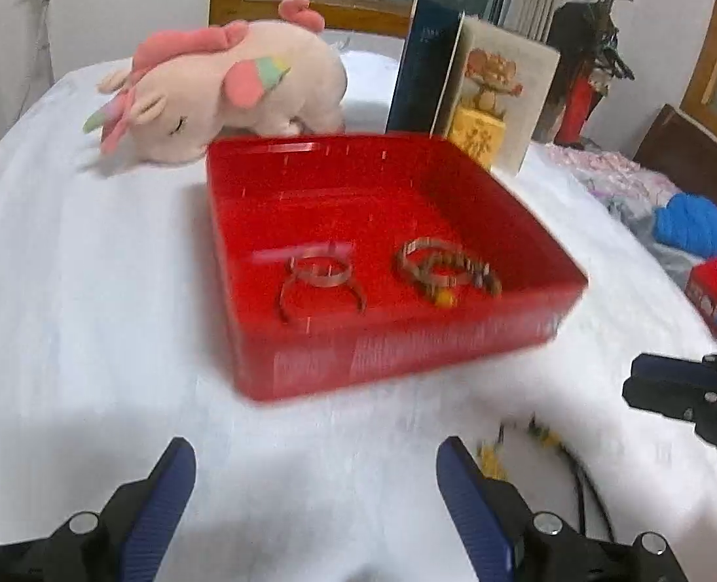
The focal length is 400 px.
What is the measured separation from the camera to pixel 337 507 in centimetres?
18.9

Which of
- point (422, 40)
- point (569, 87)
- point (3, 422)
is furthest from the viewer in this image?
point (569, 87)

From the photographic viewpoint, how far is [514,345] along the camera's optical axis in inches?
11.02

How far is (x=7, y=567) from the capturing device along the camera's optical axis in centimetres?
4.3

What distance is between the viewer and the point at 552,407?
0.261 metres

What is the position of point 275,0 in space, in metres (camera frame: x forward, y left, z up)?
(1.450, 0.320, 1.335)

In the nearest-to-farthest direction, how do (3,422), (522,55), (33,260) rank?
(3,422)
(33,260)
(522,55)

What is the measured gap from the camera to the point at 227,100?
0.382 meters

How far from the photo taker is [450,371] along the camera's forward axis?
27.0 cm

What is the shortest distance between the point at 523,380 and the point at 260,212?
0.269 m

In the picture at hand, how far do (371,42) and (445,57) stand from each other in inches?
64.00

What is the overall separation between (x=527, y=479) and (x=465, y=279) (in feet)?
0.575

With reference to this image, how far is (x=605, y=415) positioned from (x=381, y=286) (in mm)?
210

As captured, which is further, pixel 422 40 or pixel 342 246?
pixel 422 40

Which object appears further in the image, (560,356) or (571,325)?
(571,325)

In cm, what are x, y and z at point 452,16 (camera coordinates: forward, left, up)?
(40.3, -12.3, 34.1)

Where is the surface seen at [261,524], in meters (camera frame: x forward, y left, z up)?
(0.175, 0.048, -0.117)

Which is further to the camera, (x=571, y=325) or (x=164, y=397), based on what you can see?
(x=571, y=325)

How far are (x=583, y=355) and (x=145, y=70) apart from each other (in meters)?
0.493

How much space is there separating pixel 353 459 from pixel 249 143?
27.8 cm

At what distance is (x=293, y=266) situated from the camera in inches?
12.28

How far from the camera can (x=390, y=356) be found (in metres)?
0.229

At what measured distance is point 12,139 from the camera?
18.44 inches
